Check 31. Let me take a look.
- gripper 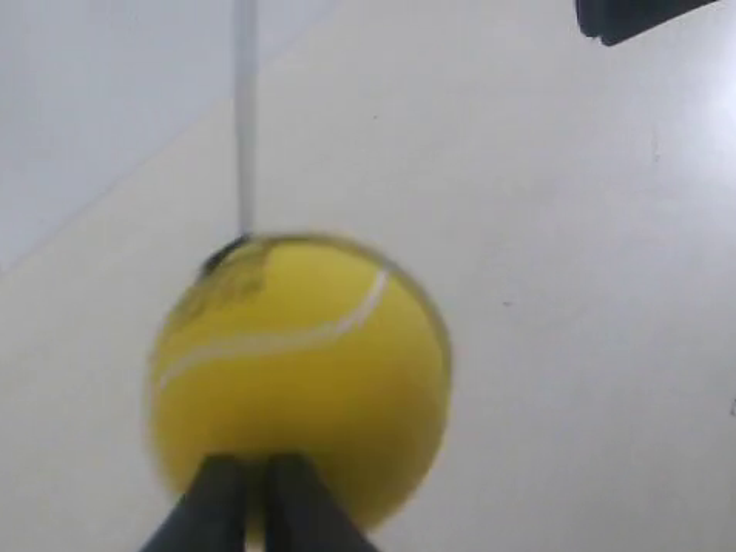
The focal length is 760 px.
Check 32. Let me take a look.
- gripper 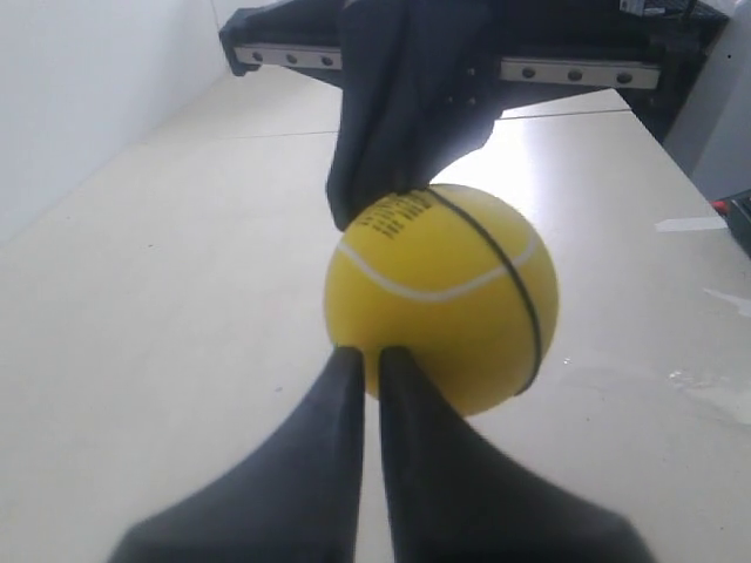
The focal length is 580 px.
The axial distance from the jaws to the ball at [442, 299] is 0.7 in.
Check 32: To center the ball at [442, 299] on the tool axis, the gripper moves 0.5 in right and 0.7 in up.
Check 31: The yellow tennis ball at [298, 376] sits 5.4 in from the camera.
